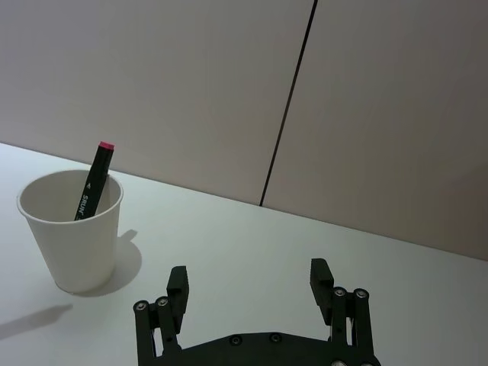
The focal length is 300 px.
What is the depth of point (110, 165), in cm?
52.8
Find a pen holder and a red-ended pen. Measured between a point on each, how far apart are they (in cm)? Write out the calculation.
Pen holder: at (77, 248), depth ≈ 28.4 cm
Red-ended pen: at (99, 171), depth ≈ 31.0 cm
Difference in the image plane ≈ 7.5 cm
Depth difference = 31.0 − 28.4 = 2.6 cm
Total distance = √(difference in the image plane² + depth difference²) = √(7.5² + 2.6²) = 7.9 cm
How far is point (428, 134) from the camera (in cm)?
41.4
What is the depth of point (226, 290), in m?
0.372
